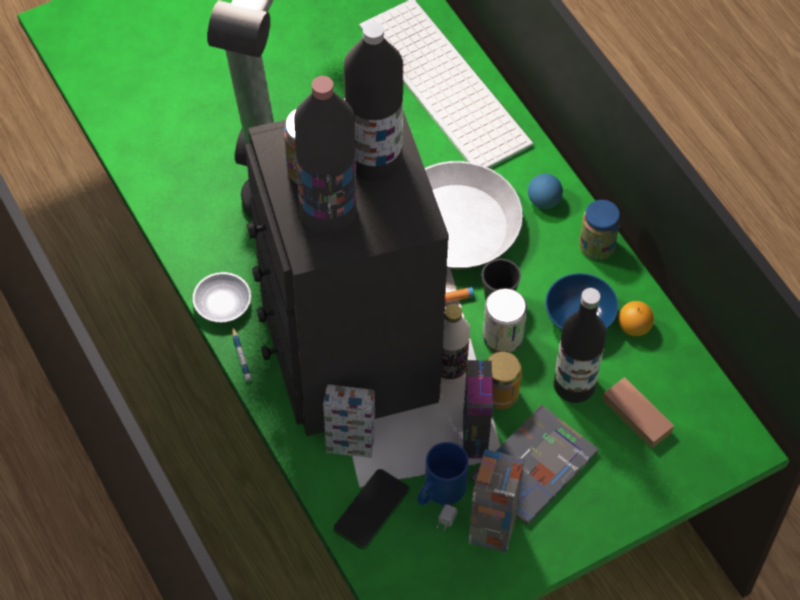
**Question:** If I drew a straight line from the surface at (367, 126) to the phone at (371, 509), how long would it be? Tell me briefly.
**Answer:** About 2.4ft, straight-line.

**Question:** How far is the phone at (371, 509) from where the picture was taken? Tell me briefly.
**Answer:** Roughly 10.2ft.

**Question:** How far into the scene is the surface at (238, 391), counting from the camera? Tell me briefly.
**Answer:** The camera is 10.6ft from the surface at (238, 391).

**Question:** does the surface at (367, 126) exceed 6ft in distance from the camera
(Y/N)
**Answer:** Y

